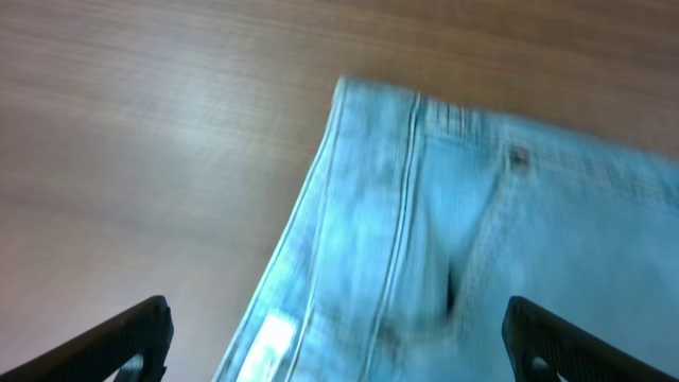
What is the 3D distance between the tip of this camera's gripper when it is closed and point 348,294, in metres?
0.09

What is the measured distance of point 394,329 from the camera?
0.19 m

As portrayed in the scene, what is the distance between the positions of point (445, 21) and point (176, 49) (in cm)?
14.3

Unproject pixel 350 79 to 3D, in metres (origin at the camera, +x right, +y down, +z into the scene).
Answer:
(0.006, -0.059, 0.181)

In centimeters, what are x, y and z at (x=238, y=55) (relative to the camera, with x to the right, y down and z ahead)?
(-5.5, -7.3, 18.4)

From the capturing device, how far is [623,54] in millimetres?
171

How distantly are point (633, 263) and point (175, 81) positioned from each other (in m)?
0.26

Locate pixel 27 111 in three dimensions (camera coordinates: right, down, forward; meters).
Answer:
(-0.179, -0.046, 0.195)

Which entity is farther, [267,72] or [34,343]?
[34,343]

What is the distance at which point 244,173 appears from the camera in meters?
0.19

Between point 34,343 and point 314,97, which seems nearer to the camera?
point 314,97

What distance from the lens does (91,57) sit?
19.0cm

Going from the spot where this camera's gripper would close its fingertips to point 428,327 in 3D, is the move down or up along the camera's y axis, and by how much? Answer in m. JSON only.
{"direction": "down", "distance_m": 0.040}

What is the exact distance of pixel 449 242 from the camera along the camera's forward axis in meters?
0.18

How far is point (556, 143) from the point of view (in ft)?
0.58

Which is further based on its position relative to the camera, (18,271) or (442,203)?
(18,271)

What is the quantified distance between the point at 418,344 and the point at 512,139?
0.12 m

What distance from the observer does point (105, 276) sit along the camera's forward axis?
199mm

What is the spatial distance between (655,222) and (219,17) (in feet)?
0.83

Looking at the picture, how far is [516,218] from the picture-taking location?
17.9 centimetres

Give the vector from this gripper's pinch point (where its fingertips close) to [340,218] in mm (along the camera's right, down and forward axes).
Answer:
(1, -20, 90)

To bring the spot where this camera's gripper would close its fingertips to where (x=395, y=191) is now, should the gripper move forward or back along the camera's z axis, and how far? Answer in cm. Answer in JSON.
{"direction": "forward", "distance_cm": 8.6}

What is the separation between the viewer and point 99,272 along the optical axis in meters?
0.20

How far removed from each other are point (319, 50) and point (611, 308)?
20.6 cm

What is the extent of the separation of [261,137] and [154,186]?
0.07 m
